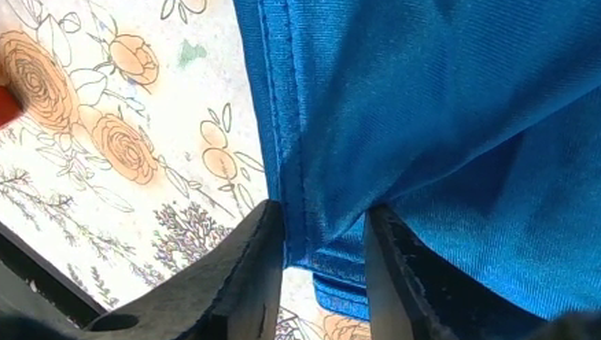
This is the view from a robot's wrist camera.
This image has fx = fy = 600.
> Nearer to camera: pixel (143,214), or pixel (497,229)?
pixel (497,229)
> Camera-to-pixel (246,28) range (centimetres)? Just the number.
13.3
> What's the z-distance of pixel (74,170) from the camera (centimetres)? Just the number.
22.7
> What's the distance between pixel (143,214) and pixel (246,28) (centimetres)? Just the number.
10.7
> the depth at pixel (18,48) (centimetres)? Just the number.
20.2
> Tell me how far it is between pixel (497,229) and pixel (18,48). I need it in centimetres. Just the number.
16.5
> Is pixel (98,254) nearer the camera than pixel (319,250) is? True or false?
False.
